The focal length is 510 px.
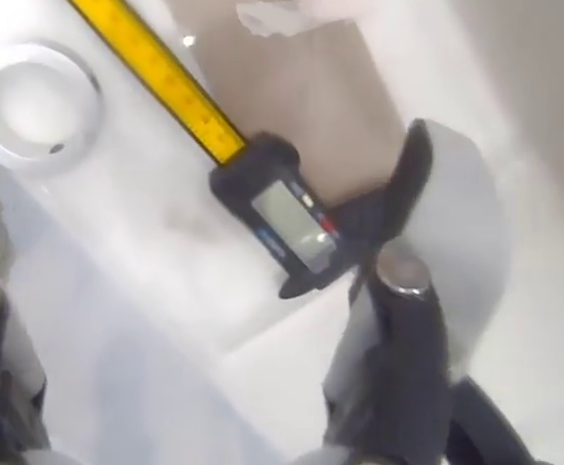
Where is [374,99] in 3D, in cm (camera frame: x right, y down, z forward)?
(3.6, -5.4, 20.8)

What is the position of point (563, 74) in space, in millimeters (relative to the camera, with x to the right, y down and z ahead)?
(92, -52, 176)

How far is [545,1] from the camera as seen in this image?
165mm

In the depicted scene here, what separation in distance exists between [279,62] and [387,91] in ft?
0.154

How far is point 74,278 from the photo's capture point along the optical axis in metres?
0.208

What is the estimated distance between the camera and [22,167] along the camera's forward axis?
175 millimetres

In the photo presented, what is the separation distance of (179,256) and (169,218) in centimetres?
2.0

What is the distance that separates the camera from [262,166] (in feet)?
0.640

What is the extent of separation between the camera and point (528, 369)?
0.305 m

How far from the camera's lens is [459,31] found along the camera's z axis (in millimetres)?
201

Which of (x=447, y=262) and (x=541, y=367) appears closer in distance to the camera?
(x=447, y=262)

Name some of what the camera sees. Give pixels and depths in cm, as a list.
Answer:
- caliper (128, 48): 17.0 cm

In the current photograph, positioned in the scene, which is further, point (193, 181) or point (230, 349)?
point (230, 349)

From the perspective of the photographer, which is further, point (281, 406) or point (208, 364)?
point (281, 406)

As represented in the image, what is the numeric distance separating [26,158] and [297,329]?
5.93 inches

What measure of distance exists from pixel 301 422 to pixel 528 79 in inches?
7.96

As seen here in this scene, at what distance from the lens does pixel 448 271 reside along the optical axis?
0.094 metres

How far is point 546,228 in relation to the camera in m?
0.259
